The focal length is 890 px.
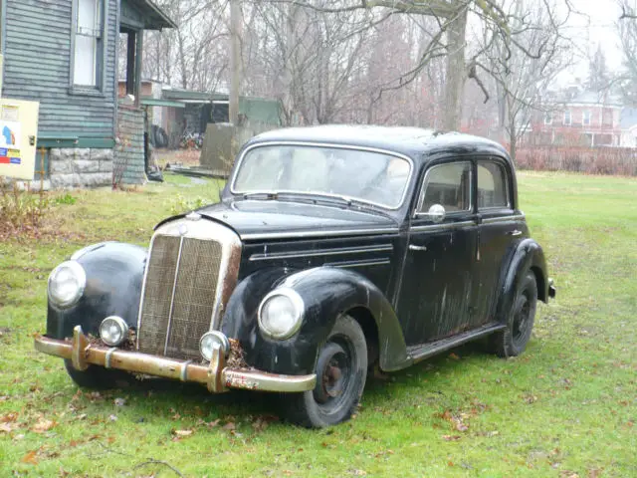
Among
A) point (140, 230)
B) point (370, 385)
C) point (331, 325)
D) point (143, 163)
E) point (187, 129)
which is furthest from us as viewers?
point (187, 129)

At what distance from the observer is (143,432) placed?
16.8 ft

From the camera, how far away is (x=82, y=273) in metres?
5.67

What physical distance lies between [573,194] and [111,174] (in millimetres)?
15379

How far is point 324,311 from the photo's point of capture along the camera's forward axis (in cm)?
515

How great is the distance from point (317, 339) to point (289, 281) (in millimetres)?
375

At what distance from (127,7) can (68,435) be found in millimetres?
16303

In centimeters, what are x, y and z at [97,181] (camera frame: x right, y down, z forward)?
(-460, -119, 1848)

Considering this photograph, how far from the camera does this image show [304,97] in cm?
2033

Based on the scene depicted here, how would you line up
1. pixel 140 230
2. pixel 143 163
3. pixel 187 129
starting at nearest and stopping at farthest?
1. pixel 140 230
2. pixel 143 163
3. pixel 187 129

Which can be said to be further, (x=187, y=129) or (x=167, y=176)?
(x=187, y=129)

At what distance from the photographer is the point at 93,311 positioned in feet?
18.3

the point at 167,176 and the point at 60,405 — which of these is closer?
the point at 60,405

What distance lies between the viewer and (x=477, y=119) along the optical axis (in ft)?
216

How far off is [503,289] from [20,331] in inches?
163

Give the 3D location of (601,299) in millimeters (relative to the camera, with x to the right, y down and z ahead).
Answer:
(3529, 750, 11078)

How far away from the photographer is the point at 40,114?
55.6 feet

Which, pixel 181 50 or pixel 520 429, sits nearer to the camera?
pixel 520 429

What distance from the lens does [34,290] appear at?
9.19 m

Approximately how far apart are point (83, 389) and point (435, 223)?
277 cm

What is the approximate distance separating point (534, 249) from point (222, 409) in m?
3.65

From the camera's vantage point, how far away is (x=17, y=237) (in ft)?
37.8

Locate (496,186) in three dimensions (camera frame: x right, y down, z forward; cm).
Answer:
(155, -46, 777)
